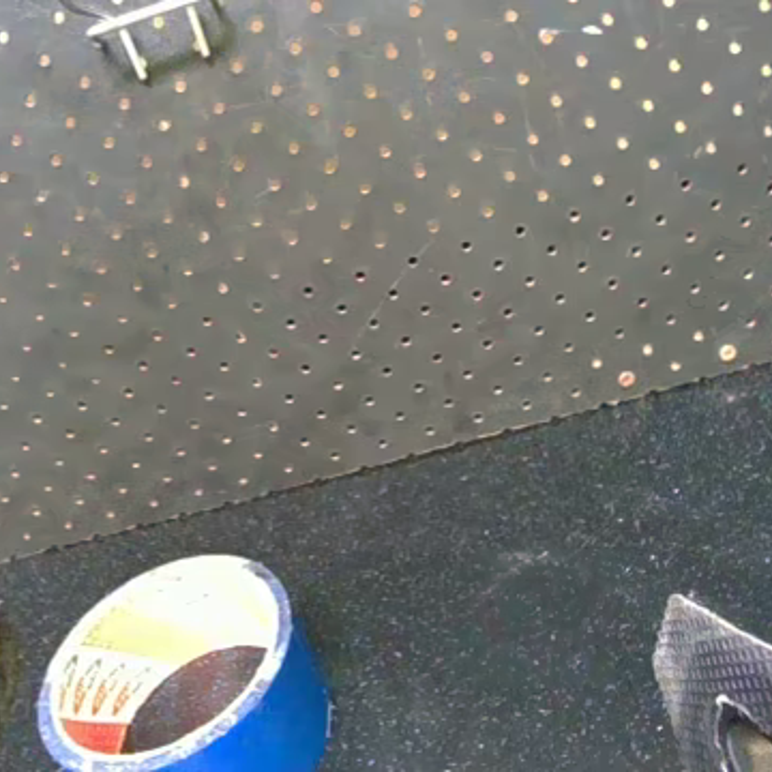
Query: To widen the gripper's gap from the blue tape roll located at (183, 676), is a move to the left or to the right needed?
Result: right
Query: Suppose the gripper extends 20 cm forward. Do the fingertips end up beyond the point level with the blue tape roll located at (183, 676)?
Result: yes
